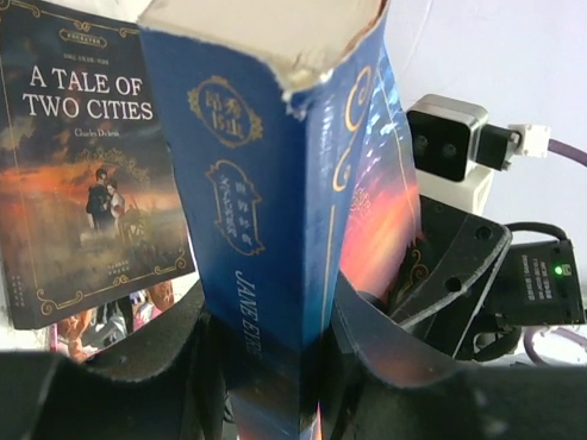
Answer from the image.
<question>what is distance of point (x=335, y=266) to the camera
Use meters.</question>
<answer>0.083 m.</answer>
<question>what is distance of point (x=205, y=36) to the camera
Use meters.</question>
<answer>0.051 m.</answer>
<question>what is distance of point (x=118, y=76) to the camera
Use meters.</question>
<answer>0.346 m.</answer>
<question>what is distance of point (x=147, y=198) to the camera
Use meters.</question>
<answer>0.365 m.</answer>
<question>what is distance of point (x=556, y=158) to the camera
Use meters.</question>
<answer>0.695 m.</answer>
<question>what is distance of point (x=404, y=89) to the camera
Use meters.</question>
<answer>0.672 m.</answer>
